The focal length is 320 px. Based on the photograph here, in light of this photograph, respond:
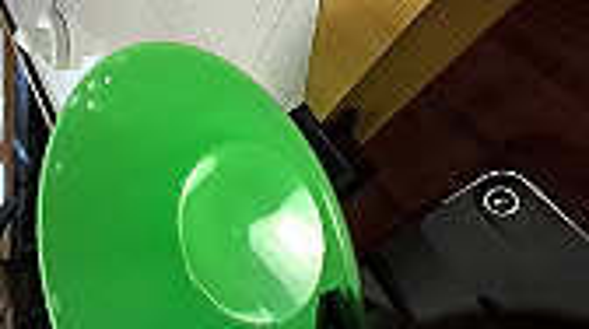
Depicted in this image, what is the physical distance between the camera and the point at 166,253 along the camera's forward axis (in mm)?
207

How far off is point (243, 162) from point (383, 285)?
2.444ft

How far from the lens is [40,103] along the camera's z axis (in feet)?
2.394

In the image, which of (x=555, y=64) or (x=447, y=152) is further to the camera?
(x=447, y=152)

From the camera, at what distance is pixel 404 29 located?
18.5cm

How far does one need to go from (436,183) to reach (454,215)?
0.312 metres

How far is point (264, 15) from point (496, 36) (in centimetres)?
76.7

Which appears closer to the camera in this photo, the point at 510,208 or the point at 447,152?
the point at 510,208

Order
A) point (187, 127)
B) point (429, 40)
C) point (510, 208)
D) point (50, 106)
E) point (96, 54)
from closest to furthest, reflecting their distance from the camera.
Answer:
point (187, 127) → point (429, 40) → point (96, 54) → point (510, 208) → point (50, 106)

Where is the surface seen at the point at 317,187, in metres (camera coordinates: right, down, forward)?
(0.008, 0.008, 0.108)

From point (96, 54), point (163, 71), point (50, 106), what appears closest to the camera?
point (163, 71)

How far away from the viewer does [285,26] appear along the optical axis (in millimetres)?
259

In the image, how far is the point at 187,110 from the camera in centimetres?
17.3

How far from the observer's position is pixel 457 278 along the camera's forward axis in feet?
2.267

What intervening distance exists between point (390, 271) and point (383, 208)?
11.61 inches

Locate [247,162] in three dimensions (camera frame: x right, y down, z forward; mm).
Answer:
(-27, -1, 184)

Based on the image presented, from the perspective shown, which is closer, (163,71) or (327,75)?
(163,71)

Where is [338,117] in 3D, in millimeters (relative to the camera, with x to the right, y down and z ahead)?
(33, -36, 239)

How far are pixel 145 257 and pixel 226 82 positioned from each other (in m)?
0.132

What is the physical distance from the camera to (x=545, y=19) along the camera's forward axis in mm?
731

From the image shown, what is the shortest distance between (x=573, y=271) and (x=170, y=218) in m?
0.658

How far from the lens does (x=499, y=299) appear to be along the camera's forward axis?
24.09 inches

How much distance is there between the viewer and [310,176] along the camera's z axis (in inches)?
4.44
